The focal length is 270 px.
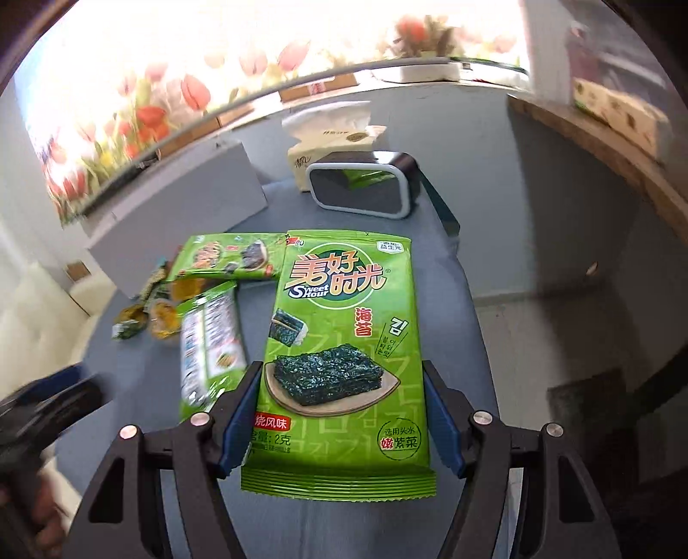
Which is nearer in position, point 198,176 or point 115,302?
point 198,176

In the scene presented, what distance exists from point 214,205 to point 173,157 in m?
0.36

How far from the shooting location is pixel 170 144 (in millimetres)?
519

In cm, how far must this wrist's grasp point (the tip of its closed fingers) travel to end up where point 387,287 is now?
4.8

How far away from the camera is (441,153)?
0.49m

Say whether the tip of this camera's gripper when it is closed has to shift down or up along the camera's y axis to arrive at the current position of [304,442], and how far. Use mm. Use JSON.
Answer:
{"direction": "down", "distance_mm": 19}

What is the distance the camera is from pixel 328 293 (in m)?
0.13

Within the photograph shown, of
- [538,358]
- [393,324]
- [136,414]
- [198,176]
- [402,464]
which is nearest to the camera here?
[402,464]

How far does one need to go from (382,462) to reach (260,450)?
0.05 metres

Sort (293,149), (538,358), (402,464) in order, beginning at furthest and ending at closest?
(538,358) → (293,149) → (402,464)

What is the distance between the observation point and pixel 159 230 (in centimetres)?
31.7

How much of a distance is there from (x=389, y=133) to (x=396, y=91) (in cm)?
9.6

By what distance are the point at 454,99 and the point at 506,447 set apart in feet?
1.94

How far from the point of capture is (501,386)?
0.69 m

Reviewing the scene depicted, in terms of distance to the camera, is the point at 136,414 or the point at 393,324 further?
the point at 136,414

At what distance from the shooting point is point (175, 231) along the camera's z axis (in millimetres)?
334

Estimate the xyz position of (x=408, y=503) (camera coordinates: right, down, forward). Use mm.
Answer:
(45, 133, 127)

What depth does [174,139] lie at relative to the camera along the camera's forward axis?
0.45 metres

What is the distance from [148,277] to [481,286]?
3.006 ft

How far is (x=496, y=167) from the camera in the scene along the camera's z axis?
49.3 cm

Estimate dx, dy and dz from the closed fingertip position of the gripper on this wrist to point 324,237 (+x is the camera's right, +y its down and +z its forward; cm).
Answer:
(-0.9, -7.2, 2.7)

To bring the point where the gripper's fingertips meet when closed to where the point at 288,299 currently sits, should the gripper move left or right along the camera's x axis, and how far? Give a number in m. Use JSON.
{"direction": "left", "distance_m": 0.026}

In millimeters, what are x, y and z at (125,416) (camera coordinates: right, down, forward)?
(-249, 140, 210)

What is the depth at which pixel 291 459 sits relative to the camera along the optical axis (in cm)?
8.5

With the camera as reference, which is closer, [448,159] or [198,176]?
[198,176]

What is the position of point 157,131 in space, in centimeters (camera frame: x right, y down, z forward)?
(-42.7, -38.9, 42.1)

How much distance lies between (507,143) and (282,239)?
1.810ft
